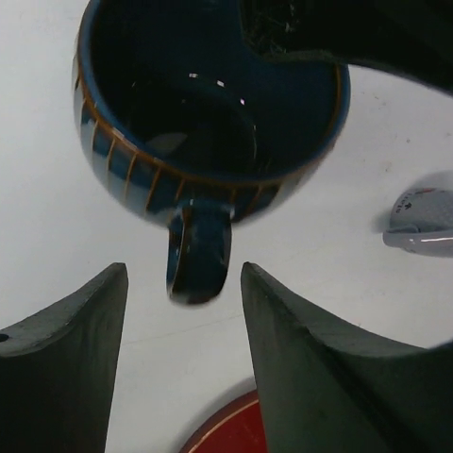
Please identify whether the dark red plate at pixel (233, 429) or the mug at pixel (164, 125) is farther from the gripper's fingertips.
The dark red plate
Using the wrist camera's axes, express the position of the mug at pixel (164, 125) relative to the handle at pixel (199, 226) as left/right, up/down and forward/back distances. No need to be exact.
1 cm to the left; 4 cm up; 4 cm forward
